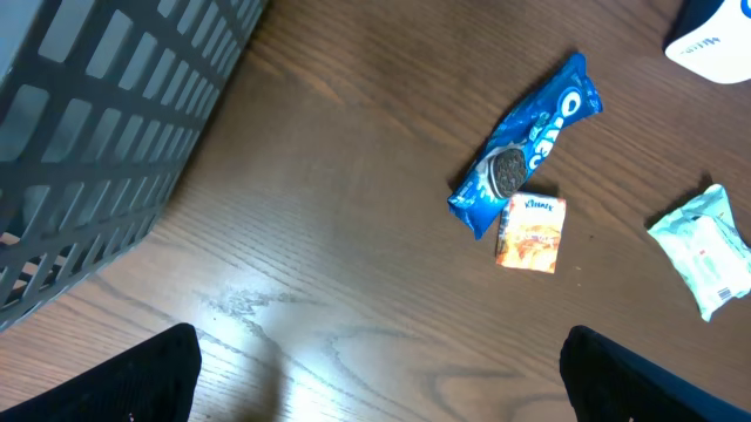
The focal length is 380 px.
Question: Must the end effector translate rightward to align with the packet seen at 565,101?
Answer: Yes.

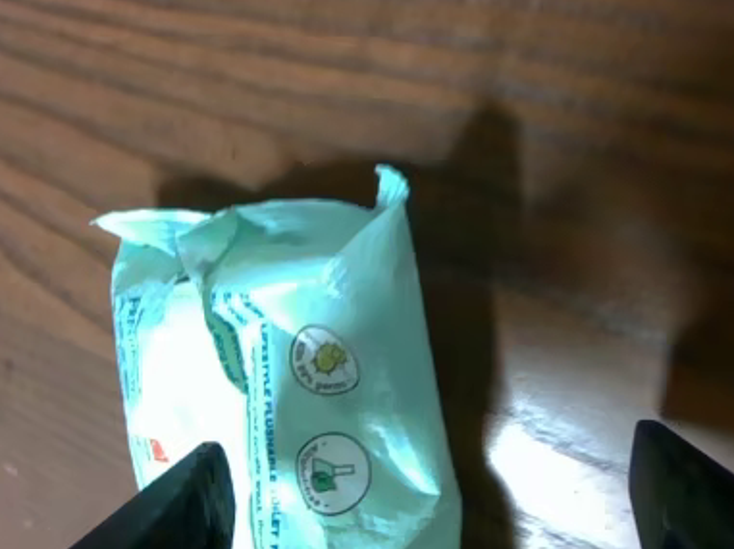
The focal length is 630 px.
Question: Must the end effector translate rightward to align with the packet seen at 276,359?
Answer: No.

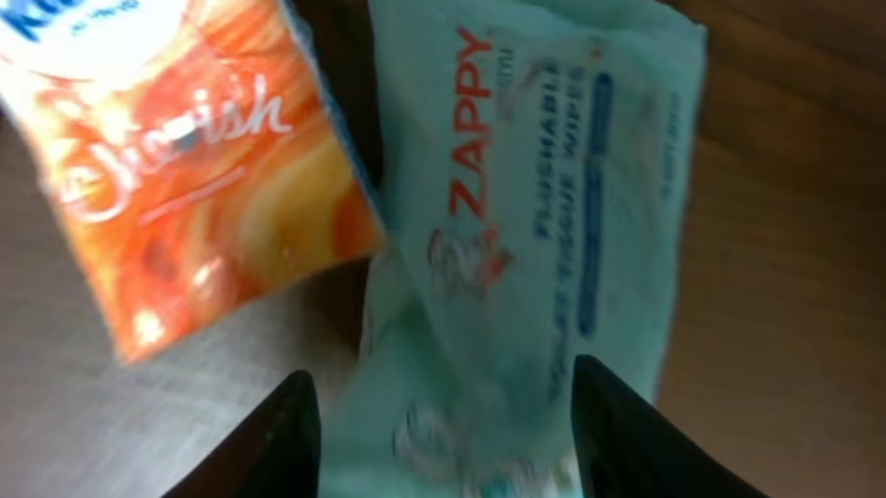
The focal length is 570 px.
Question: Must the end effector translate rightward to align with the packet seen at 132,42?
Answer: No.

